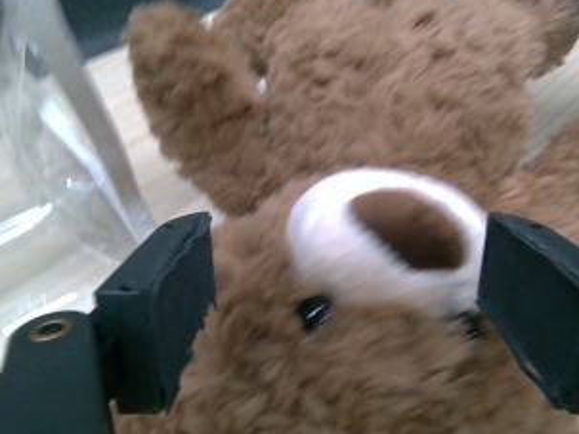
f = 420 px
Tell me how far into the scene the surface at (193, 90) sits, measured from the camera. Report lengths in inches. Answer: 8.6 inches
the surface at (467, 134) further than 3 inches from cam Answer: yes
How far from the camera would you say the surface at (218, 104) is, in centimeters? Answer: 22.3 centimeters
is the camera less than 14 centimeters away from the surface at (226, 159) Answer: no
